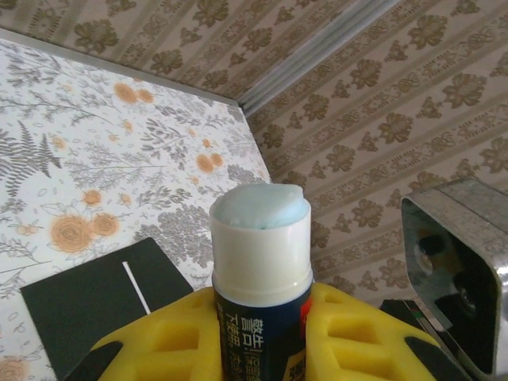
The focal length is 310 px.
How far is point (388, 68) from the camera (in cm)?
66.0
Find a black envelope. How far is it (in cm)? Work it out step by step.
Location: (89, 301)
Edge pixels: (39, 335), (162, 252)
Size in pixels = sqrt((162 - 39)^2 + (335 - 252)^2) = 148 px
Real size: about 16.3 cm
Distance = focal length * real size / size in pixels = 310 * 16.3 / 148 = 34.1 cm
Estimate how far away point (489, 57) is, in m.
0.562
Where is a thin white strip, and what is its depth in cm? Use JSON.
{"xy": [125, 265], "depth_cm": 38.4}
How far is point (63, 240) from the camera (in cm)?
34.4
